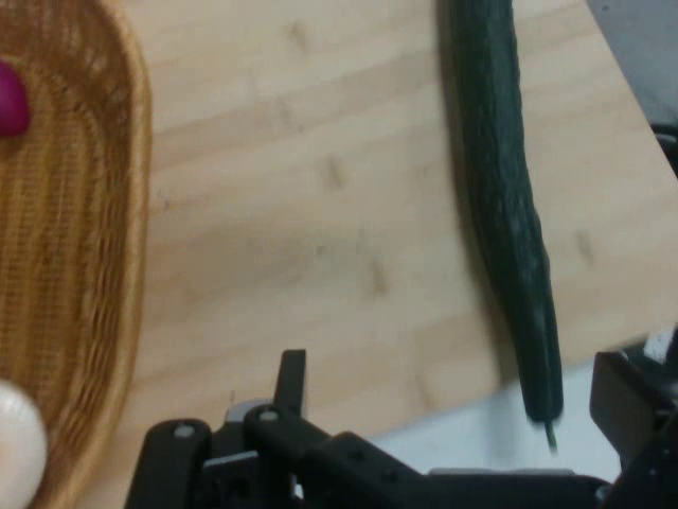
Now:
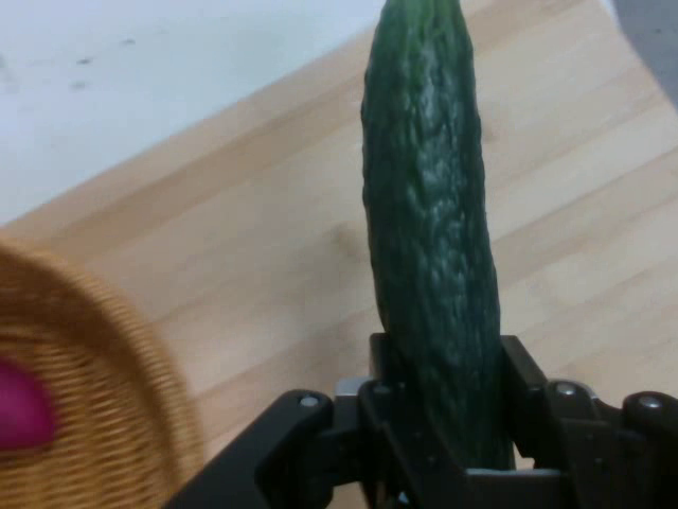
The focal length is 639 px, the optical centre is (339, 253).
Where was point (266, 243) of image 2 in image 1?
[228, 24]
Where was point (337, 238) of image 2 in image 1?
[288, 29]
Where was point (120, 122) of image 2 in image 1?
out of view
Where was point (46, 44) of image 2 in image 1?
out of view
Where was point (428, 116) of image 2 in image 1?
out of view
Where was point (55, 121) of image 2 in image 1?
out of view
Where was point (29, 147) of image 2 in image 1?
out of view
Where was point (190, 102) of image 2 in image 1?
out of view
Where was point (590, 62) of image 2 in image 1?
out of view
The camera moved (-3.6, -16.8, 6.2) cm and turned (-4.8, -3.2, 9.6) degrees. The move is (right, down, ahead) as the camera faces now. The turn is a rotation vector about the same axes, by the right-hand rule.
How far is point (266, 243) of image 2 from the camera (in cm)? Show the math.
Same point in image 1: (228, 24)
Lens distortion: small
Without the rotation = (228, 24) rotated by (4.8, 3.2, -9.6) degrees = (219, -16)
Shift in y = -16 − 243 = -259 px
Pixels from centre = -16 − 253 = -269 px
Depth = (focal length × move down − pixels from centre × move ahead) / shift = (639 × (-16.8) − (-269) × 6.2) / (-259) = (-10735.2 − (-1667.8)) / (-259) = -9067.4 / (-259) = 35.0 cm
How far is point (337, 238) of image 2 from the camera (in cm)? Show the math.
Same point in image 1: (288, 29)
Lens distortion: small
Without the rotation = (288, 29) rotated by (4.8, 3.2, -9.6) degrees = (280, -22)
Shift in y = -22 − 238 = -260 px
Pixels from centre = -22 − 253 = -275 px
Depth = (focal length × move down − pixels from centre × move ahead) / shift = (639 × (-16.8) − (-275) × 6.2) / (-260) = (-10735.2 − (-1705)) / (-260) = -9030.2 / (-260) = 34.7 cm
